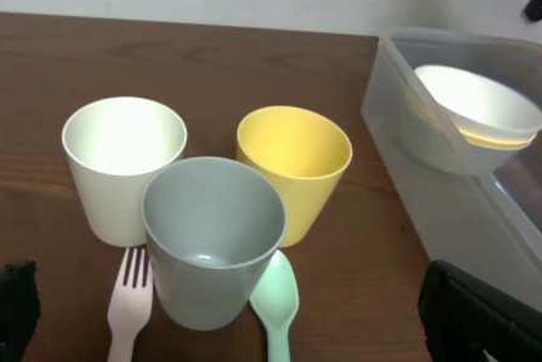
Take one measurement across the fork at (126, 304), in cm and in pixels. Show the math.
Real size ≈ 2.5 cm
Edge pixels: (111, 301), (151, 309)
Size in the image = √((151 - 111)² + (309 - 301)²) = 41 px
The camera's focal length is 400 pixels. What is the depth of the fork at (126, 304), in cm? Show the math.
Distance = focal length · real size / size in the image = 400 · 2.5 / 41 = 24.4 cm
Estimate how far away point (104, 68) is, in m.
0.471
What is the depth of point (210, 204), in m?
0.255
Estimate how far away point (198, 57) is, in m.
0.520
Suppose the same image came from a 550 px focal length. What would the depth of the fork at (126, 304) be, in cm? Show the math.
Distance = focal length · real size / size in the image = 550 · 2.5 / 41 = 33.5 cm
